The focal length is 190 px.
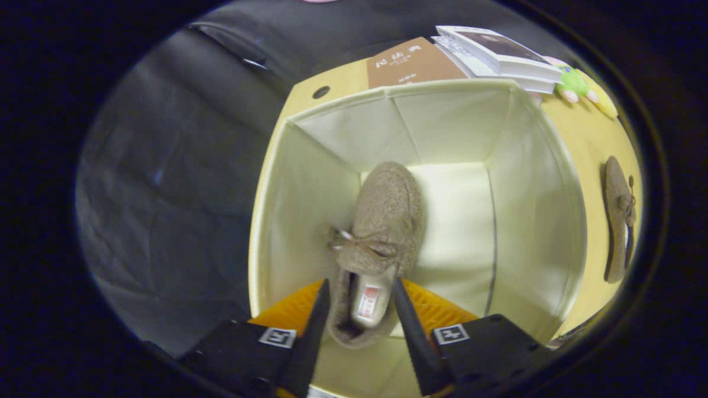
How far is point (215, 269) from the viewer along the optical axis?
44.9 centimetres

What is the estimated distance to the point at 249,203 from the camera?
0.593 m

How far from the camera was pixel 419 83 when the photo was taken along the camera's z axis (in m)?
0.112

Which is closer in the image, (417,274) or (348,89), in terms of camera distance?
(417,274)

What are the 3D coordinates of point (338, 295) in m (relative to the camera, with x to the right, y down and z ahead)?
(-0.017, 0.112, 0.174)

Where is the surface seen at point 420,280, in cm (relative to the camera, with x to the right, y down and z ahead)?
(8.0, 11.3, 20.7)

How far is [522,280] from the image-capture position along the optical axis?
98 mm

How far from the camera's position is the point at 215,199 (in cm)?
48.9

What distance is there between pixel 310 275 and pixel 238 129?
0.648 metres

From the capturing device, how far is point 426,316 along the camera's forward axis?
79 millimetres

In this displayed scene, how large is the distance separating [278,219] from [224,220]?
504mm

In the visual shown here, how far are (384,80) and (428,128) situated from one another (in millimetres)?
232

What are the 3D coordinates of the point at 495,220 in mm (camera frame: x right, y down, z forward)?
(167, 28, 185)

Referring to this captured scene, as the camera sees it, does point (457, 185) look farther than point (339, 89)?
No

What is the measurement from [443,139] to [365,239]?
142mm

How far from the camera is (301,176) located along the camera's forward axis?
0.575 feet

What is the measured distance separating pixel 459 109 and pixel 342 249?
179mm

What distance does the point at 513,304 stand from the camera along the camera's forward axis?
3.94 inches

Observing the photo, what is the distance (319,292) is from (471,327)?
0.335ft

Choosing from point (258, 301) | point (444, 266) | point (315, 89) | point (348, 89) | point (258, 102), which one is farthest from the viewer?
point (258, 102)

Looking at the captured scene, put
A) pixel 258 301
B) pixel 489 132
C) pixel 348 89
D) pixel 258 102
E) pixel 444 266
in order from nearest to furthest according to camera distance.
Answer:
pixel 258 301
pixel 489 132
pixel 444 266
pixel 348 89
pixel 258 102

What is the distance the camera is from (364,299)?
16.3cm
